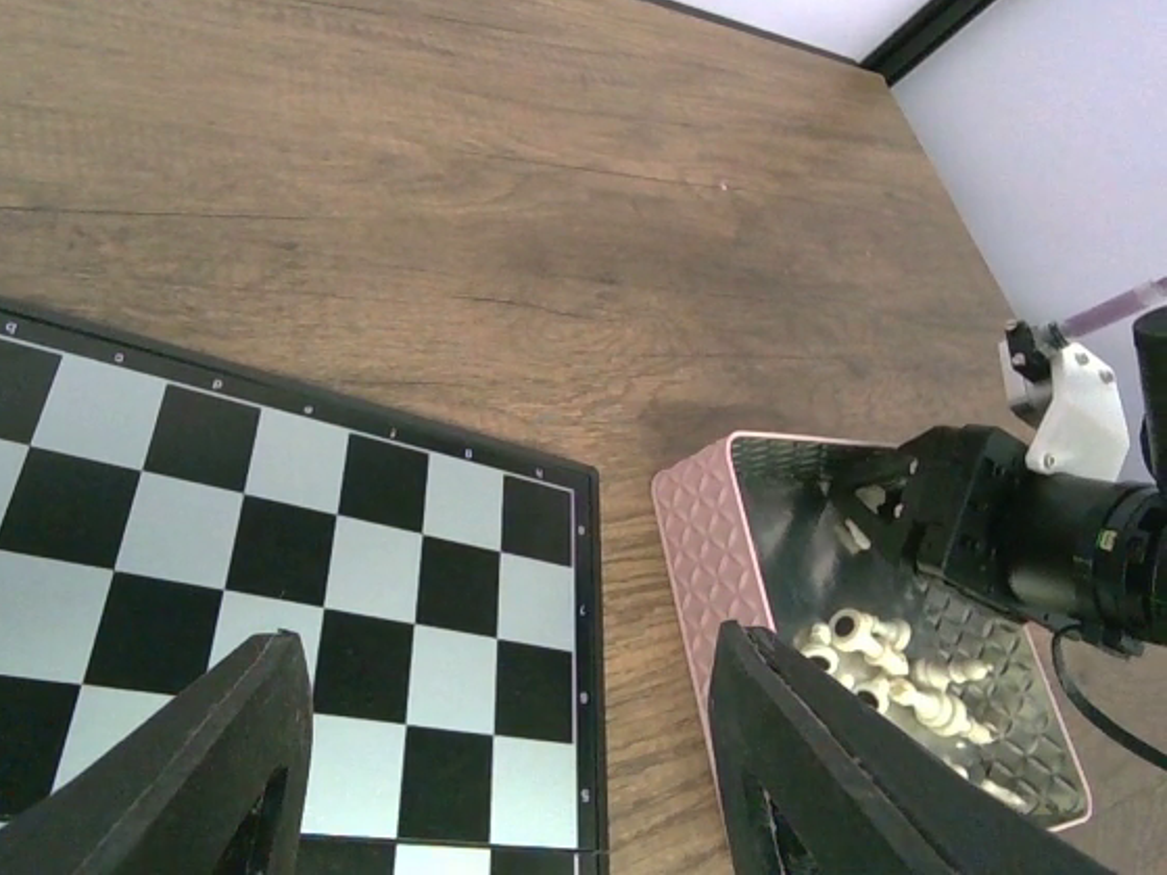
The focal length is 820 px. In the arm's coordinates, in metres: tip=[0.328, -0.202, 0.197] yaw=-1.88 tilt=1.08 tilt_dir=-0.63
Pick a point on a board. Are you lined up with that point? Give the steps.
Board: pixel (78, 508)
Going straight down, the gripper lands at: (189, 805)
Offset right in the picture ≈ -0.049 m
Offset up in the picture ≈ 0.075 m
Picture right, in the arm's axes = (cos(yaw), sin(yaw)) = (cos(-1.88), sin(-1.88)) = (-0.304, -0.953)
Picture up, in the arm's axes = (-sin(yaw), cos(yaw)) = (0.953, -0.304)
Move = offset right × picture right + offset up × picture up = -0.049 × (-0.304, -0.953) + 0.075 × (0.953, -0.304) = (0.086, 0.024) m
New position = tip + move = (0.328, -0.202) + (0.086, 0.024) = (0.414, -0.178) m
Length of the move = √(0.086² + 0.024²) = 0.089 m
Lined up (within 0.02 m)? 0.089 ≥ 0.02, so no
